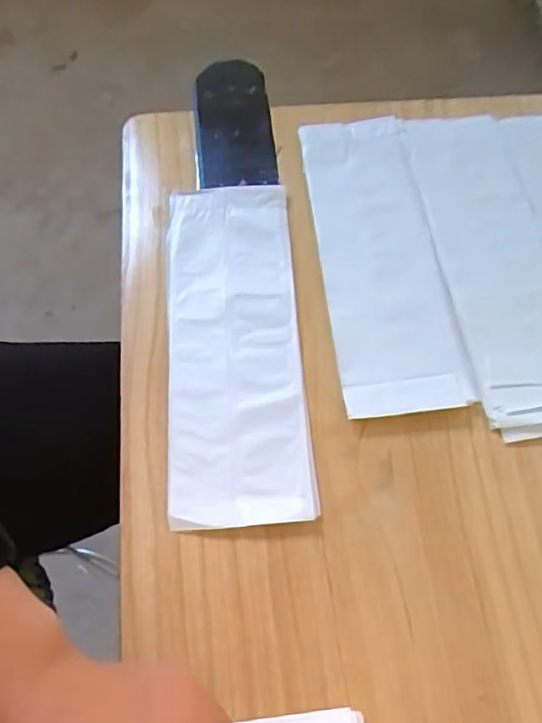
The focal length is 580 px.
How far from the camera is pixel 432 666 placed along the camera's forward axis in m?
0.299

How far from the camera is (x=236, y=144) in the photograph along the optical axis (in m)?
0.487

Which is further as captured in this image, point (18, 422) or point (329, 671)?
point (18, 422)

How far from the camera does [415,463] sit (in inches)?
13.88

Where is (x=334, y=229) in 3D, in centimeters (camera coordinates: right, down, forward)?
(4.8, -9.4, 44.1)

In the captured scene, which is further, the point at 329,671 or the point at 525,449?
the point at 525,449

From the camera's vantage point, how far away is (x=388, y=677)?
0.297 meters

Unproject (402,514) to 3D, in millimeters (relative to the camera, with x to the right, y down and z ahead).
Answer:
(79, 93, 336)

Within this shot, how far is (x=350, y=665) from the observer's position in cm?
29.9

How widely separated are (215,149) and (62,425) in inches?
9.73

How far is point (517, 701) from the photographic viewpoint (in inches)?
11.33

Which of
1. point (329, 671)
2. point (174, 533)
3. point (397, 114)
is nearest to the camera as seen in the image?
point (329, 671)

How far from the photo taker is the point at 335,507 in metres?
0.338

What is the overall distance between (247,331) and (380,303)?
94 millimetres

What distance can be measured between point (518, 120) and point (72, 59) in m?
1.229

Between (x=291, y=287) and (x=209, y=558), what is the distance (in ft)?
0.619

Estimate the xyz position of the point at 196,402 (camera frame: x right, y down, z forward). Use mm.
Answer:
(-47, 28, 367)

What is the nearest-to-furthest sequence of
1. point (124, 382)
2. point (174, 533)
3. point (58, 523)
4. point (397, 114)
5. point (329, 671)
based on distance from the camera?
point (329, 671) → point (174, 533) → point (124, 382) → point (58, 523) → point (397, 114)

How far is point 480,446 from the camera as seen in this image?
358mm

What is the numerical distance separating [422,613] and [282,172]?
340mm

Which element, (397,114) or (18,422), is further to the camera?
(397,114)

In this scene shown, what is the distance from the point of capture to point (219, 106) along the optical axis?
0.512 m

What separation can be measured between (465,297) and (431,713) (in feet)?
0.873
